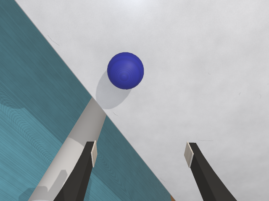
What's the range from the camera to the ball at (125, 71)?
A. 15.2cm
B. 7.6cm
A.
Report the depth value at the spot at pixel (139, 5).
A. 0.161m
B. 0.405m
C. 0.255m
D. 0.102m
A.
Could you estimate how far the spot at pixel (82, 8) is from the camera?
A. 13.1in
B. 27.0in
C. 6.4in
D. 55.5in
C.
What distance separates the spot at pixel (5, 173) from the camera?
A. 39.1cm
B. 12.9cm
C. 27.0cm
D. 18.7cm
A.
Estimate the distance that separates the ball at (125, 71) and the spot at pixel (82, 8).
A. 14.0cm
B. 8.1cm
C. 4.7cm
B.
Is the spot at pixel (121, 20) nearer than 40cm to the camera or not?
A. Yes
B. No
A.
